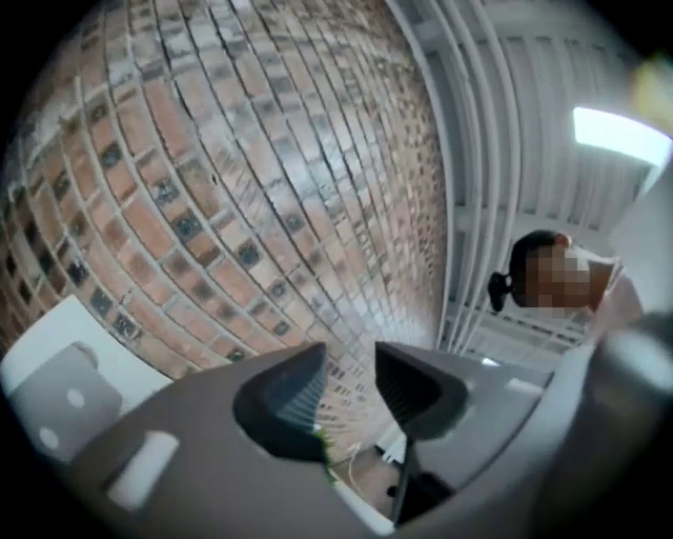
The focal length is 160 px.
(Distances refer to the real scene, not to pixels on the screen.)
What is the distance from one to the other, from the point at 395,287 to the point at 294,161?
65.7 centimetres

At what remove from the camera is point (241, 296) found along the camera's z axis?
0.985ft

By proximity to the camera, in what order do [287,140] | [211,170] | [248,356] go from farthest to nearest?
[248,356], [287,140], [211,170]

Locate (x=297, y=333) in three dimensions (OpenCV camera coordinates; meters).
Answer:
(-0.121, 0.185, 0.420)

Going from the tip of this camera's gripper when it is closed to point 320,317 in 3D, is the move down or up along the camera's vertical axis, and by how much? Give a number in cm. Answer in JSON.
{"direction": "down", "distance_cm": 9.6}

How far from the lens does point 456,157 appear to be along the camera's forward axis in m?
1.082

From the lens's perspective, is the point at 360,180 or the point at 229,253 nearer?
the point at 229,253

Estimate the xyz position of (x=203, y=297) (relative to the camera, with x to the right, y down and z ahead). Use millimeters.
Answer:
(-264, 58, 249)

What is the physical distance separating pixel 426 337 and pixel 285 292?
1.819m

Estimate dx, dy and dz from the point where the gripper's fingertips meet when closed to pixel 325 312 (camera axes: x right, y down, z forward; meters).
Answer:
(-0.052, 0.082, 0.360)

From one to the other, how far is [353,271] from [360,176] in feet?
0.958

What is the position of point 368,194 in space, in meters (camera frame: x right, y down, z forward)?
(0.089, -0.230, 0.467)

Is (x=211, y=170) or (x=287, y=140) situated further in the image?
(x=287, y=140)

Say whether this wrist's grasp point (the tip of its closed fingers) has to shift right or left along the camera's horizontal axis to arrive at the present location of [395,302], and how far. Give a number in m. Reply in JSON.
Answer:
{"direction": "right", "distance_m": 0.279}

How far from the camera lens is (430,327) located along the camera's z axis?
62.77 inches

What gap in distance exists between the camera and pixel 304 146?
30.0cm

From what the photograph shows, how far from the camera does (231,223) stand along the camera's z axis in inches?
10.09

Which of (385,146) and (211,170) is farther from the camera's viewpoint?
(385,146)

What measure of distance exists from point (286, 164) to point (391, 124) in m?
0.465

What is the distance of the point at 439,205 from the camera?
90.7cm

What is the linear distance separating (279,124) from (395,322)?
0.966m

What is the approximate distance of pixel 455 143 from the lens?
1.003 m

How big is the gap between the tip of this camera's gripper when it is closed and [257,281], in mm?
279

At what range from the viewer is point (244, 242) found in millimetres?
281

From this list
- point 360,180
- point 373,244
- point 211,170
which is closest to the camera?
point 211,170

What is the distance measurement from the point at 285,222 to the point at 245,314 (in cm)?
22.1

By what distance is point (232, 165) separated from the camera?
0.742 ft
